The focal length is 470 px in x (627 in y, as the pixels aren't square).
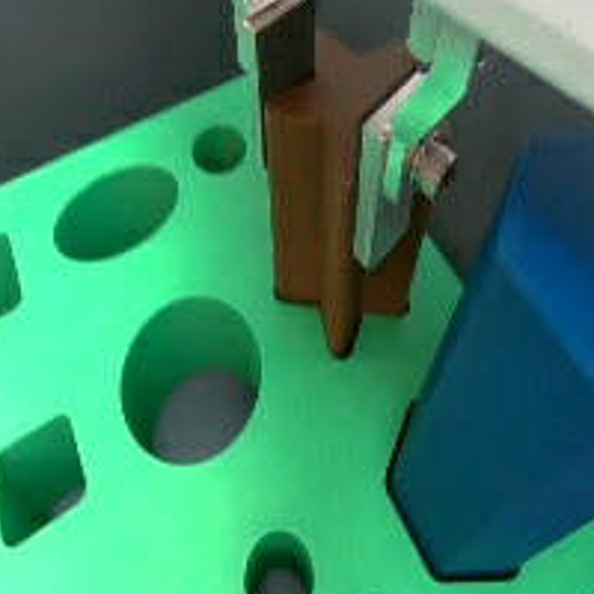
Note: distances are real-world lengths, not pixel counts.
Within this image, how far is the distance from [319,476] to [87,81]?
23.1 cm

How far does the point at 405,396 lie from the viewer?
177 mm

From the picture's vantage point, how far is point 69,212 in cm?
21.5

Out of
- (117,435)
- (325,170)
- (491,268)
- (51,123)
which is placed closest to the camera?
(491,268)

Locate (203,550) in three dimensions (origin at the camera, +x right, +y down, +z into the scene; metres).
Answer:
(-0.030, 0.062, 0.153)

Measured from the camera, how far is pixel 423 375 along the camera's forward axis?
181 millimetres

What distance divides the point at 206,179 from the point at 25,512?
0.127 m

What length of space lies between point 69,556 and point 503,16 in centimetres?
16.4

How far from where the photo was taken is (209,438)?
213 millimetres

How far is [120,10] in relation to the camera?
26.8 centimetres

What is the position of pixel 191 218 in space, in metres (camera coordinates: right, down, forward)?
(-0.048, -0.027, 0.211)

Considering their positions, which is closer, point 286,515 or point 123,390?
point 286,515

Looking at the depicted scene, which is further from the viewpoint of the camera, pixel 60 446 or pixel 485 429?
pixel 60 446

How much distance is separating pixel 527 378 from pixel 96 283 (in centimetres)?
16.9

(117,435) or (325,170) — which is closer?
(325,170)

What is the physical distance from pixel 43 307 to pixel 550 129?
236mm

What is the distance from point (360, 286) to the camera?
17.1cm

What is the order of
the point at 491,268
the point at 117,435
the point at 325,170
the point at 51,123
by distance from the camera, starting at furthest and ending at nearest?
the point at 51,123
the point at 117,435
the point at 325,170
the point at 491,268

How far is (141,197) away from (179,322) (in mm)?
63

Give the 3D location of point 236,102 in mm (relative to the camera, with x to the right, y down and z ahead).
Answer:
(-32, -78, 244)

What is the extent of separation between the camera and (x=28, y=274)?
19.5cm

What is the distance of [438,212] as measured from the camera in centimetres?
25.4

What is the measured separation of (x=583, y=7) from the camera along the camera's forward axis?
0.195 ft
